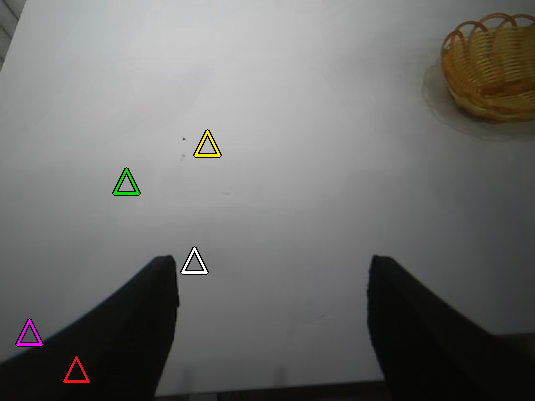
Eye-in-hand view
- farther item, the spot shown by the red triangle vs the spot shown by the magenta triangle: The spot shown by the magenta triangle.
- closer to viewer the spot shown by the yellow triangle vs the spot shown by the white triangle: The spot shown by the white triangle.
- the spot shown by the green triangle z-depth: 0.40 m.
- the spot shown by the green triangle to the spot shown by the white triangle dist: 0.11 m.
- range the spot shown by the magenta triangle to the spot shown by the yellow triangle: 0.22 m.
